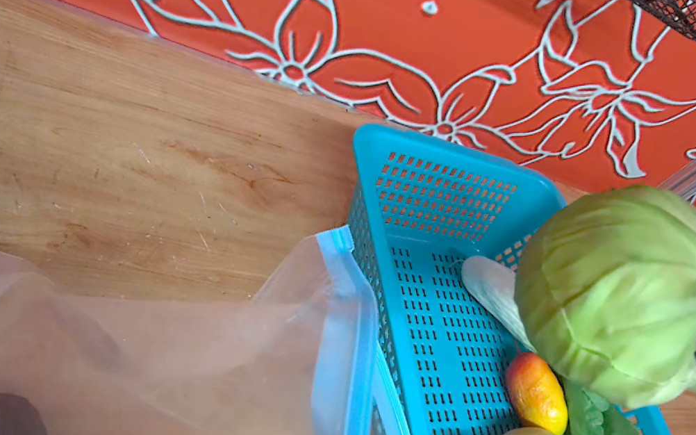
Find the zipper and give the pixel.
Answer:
(332, 344)

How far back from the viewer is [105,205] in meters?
0.39

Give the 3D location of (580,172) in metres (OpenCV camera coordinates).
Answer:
(0.393, -0.067, 0.798)

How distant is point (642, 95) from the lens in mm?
691

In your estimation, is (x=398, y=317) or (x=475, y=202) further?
(x=475, y=202)

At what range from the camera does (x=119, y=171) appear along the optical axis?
0.41 metres

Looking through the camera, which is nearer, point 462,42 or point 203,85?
point 203,85

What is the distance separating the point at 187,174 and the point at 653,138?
71.6cm

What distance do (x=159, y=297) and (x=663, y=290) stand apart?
0.33m

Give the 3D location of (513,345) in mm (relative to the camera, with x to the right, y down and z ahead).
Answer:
(186, 135, 509)

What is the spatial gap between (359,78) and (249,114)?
167mm

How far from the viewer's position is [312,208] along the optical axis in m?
0.49

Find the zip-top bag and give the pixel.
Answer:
[111, 415]

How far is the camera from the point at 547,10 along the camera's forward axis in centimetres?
58.6

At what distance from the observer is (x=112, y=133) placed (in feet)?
1.43

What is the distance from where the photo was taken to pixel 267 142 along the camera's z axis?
51.8cm

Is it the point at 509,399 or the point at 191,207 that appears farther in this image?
the point at 509,399

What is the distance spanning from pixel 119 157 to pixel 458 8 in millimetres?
402

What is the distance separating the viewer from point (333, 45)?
0.59 m
